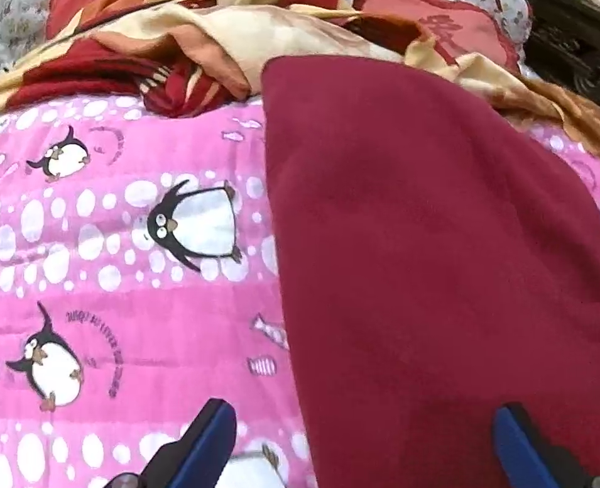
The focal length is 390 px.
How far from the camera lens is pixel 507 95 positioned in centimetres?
41.8

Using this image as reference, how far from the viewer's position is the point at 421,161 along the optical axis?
0.17 metres

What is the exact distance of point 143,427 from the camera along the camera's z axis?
6.11 inches

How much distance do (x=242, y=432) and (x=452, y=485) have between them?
0.317 feet

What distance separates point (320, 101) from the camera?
178mm

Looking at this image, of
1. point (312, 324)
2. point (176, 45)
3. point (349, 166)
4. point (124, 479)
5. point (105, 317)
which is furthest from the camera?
point (176, 45)

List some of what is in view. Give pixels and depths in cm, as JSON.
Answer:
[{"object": "pink quilt", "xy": [65, 275], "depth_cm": 19.0}]

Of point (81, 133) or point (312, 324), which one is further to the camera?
point (81, 133)

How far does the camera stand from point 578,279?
157 mm

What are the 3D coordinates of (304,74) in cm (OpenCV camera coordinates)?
(0.0, -9.0, 19.1)

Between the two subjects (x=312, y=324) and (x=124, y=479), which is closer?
(x=124, y=479)

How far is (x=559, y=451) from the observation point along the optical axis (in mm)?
67

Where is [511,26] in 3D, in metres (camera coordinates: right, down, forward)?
(0.536, -0.624, 0.816)

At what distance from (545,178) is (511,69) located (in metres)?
0.70

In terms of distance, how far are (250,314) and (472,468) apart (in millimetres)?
129

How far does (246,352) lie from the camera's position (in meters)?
0.18

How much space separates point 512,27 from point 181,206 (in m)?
1.05

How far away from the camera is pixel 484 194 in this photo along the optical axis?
0.565 feet
